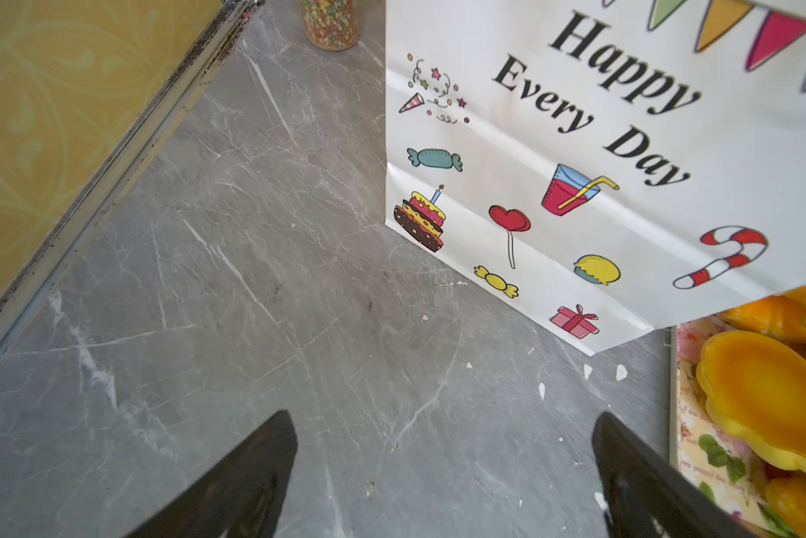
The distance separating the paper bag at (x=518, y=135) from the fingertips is 0.12 metres.
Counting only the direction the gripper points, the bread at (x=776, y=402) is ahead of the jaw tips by 0.09 metres.
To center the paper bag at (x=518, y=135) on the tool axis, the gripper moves 0.04 metres right and 0.07 metres up.
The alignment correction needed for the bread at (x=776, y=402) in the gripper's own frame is 0.24 metres right and 0.09 metres down.
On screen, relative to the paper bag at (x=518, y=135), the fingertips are lower.
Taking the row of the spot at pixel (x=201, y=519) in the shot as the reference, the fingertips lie above it.
